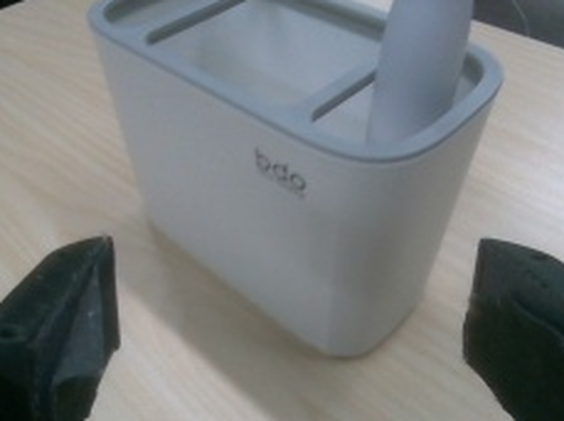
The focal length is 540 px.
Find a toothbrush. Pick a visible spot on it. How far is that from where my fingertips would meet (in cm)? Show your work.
Where the fingertips would meet: at (285, 264), depth ≈ 11.2 cm
Toothbrush: at (429, 13), depth ≈ 13.8 cm
Forward = object depth − fingertip depth = 13.8 − 11.2 = 2.6 cm
Right of the fingertips ≈ 3.9 cm
Down from the fingertips ≈ -6.3 cm
Total distance = √(forward² + right² + down²) = √(2.6² + 3.9² + (-6.3)²) = 7.9 cm
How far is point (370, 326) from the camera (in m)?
0.210
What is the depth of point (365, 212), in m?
0.157
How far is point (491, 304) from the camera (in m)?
0.092
